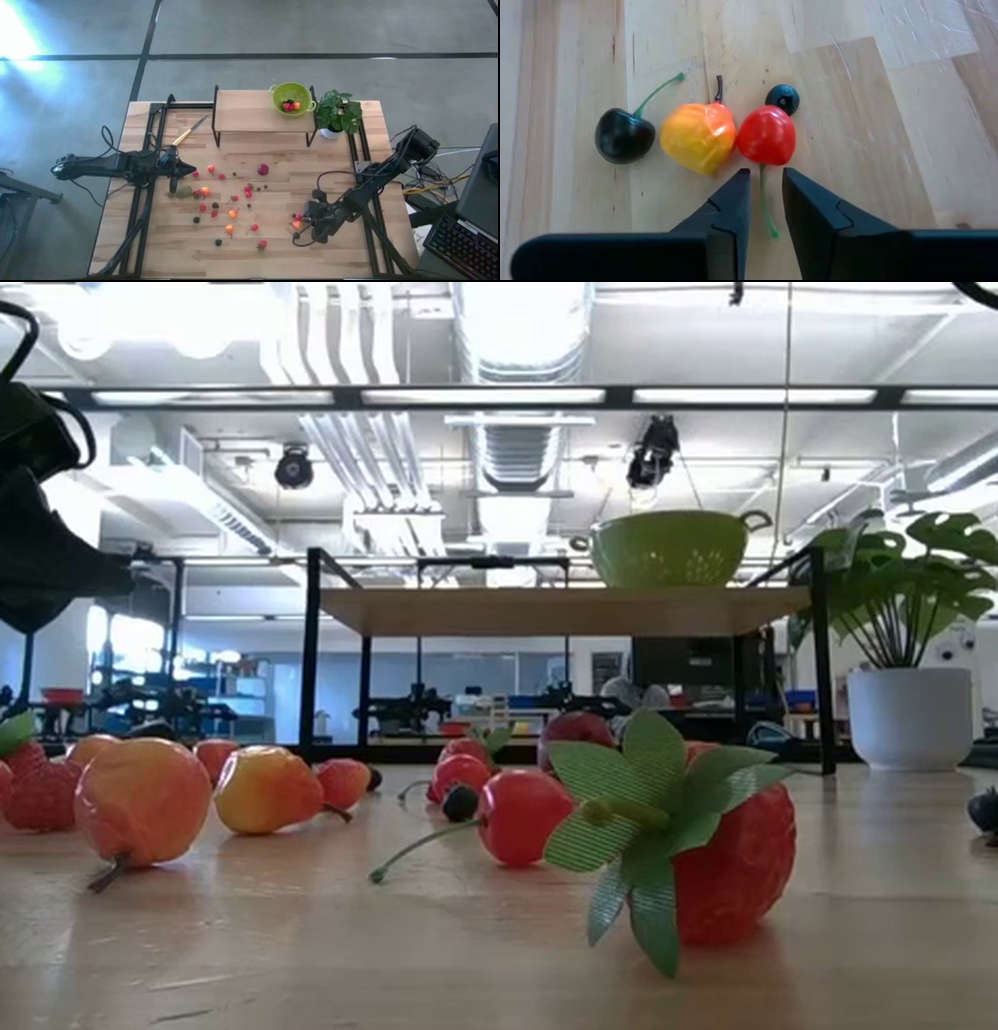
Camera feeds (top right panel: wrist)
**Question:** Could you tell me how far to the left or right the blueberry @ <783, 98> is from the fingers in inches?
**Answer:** Right: 0.2in.

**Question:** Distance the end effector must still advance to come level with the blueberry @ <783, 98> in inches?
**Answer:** 0.7in.

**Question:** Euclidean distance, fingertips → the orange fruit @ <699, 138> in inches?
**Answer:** 1.4in.

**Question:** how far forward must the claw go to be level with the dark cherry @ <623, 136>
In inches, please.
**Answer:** 0.4in.

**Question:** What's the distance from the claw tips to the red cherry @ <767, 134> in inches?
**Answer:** 0.9in.

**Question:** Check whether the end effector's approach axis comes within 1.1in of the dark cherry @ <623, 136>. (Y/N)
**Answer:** N.

